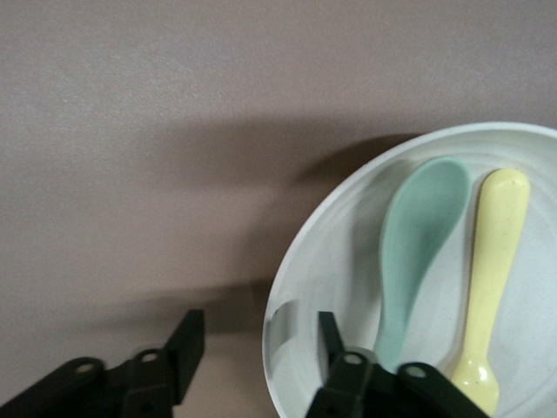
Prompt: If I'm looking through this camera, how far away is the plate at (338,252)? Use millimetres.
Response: 173 mm

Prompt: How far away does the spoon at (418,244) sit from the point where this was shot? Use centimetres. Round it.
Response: 16 cm

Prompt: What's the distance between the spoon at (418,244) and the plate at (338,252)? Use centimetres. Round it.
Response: 4 cm

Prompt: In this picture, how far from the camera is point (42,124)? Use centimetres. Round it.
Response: 15 cm

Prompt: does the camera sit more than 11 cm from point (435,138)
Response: yep

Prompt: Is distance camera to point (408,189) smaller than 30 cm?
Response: yep

